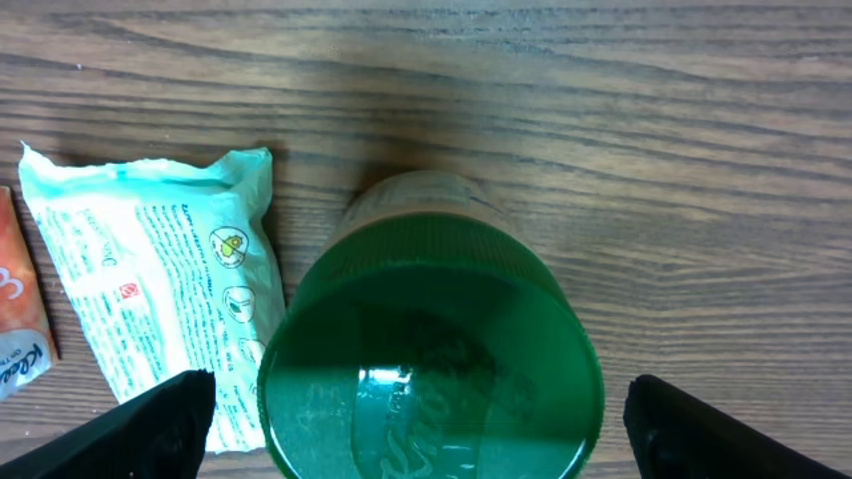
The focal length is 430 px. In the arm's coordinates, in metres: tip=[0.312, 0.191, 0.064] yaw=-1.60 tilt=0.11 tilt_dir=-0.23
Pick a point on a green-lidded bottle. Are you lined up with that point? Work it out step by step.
Green-lidded bottle: at (430, 379)
Spot straight below the gripper: (419, 272)
Gap right in the image ≈ 0.002 m
Gap up in the image ≈ 0.013 m (measured in the arm's xy plane; from this camera angle, the point appears below the landing spot)
Image right, in the arm's axes = (cos(yaw), sin(yaw)) = (cos(-1.60), sin(-1.60)) = (-0.029, -1.000)
Image up, in the arm's axes = (-sin(yaw), cos(yaw)) = (1.000, -0.029)
Move = gap right · image right + gap up · image up = 0.002 · (-0.029, -1.000) + 0.013 · (1.000, -0.029) = (0.013, -0.002) m
Target = tip + move = (0.312, 0.191) + (0.013, -0.002) = (0.325, 0.189) m
Distance to move = √(0.013² + (-0.002)²) = 0.013 m
Lined up (within 0.02 m)? 0.013 < 0.02, so yes
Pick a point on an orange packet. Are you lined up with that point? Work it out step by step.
Orange packet: at (28, 350)
Spot straight below the gripper: (419, 272)
Gap right in the image ≈ -0.143 m
Gap up in the image ≈ -0.026 m
Image right, in the arm's axes = (cos(yaw), sin(yaw)) = (cos(-1.60), sin(-1.60)) = (-0.029, -1.000)
Image up, in the arm's axes = (-sin(yaw), cos(yaw)) = (1.000, -0.029)
Move = gap right · image right + gap up · image up = -0.143 · (-0.029, -1.000) + (-0.026) · (1.000, -0.029) = (-0.022, 0.144) m
Target = tip + move = (0.312, 0.191) + (-0.022, 0.144) = (0.290, 0.335) m
Distance to move = √((-0.022)² + 0.144²) = 0.146 m
Lined up (within 0.02 m)? 0.146 ≥ 0.02, so no
